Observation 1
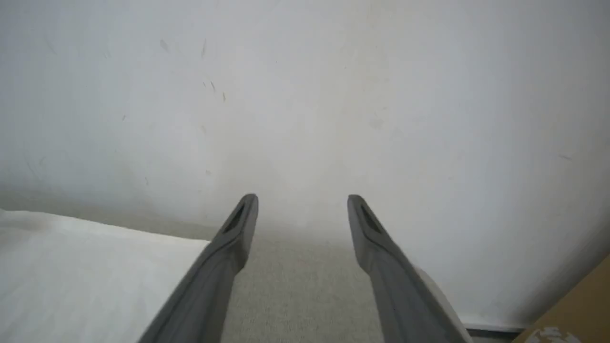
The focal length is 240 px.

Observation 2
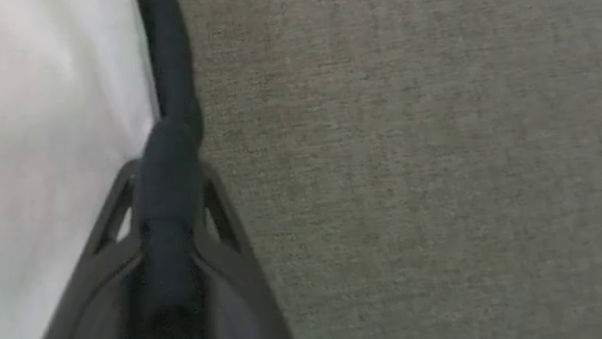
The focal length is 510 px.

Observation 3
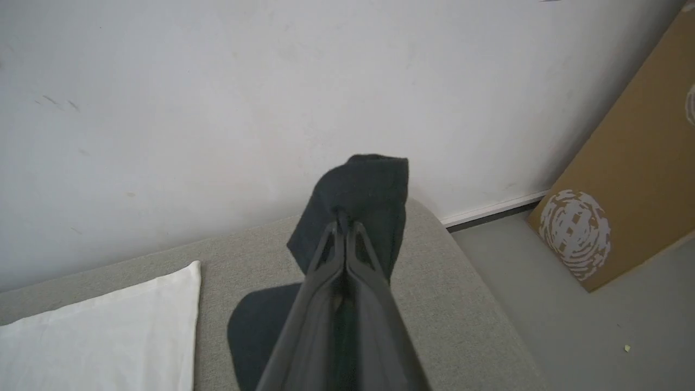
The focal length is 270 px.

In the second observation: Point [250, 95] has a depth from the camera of 14.7 cm.
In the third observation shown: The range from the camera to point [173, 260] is 37.2 cm.
